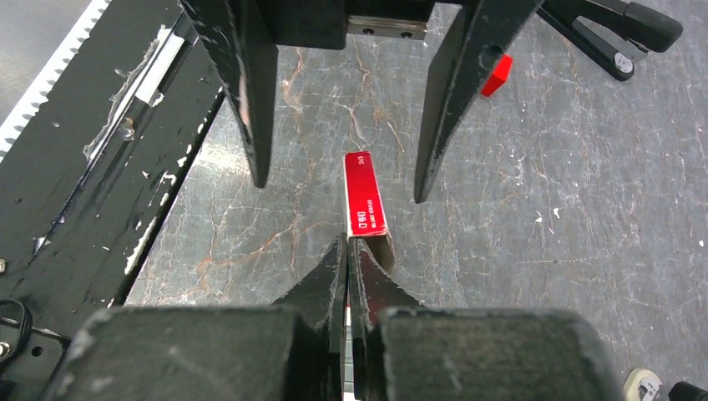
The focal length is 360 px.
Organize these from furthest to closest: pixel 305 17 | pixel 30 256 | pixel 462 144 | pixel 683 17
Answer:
pixel 683 17 → pixel 462 144 → pixel 30 256 → pixel 305 17

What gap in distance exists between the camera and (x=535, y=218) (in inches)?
14.60

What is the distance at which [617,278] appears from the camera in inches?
14.92

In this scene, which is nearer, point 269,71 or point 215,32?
point 215,32

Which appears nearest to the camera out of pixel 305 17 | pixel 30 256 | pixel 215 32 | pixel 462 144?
pixel 215 32

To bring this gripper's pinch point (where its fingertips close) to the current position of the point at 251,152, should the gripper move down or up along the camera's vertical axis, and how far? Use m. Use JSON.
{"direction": "up", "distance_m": 0.040}

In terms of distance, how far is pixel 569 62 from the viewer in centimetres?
44.0

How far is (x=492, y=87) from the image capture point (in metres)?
0.379

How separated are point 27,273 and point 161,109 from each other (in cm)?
15.2

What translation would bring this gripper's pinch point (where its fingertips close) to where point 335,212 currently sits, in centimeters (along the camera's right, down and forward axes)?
(-1.3, -0.7, 16.9)

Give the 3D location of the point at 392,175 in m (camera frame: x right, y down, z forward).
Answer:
(0.038, -0.025, 0.341)

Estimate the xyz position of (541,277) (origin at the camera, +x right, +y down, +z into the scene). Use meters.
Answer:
(0.187, 0.075, 0.356)

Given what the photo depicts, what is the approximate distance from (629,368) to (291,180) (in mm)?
379

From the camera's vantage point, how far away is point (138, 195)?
0.922ft

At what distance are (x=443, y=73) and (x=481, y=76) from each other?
17 millimetres

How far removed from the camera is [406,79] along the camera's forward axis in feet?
1.219

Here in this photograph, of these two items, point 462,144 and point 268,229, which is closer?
point 268,229

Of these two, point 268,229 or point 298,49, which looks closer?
point 268,229

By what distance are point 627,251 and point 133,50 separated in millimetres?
527

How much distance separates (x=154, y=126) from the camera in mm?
296

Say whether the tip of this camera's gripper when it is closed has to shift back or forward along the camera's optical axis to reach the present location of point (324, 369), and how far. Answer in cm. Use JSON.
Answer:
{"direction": "back", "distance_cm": 9.4}

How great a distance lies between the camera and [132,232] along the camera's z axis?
273 millimetres

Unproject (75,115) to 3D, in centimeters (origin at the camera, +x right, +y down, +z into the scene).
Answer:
(-21.6, -6.7, 28.0)

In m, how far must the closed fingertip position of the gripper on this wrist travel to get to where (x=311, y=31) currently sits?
0.105

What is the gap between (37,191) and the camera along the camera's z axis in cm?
26.1

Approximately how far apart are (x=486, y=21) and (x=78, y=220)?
29.7 cm

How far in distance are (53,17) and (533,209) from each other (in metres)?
0.468
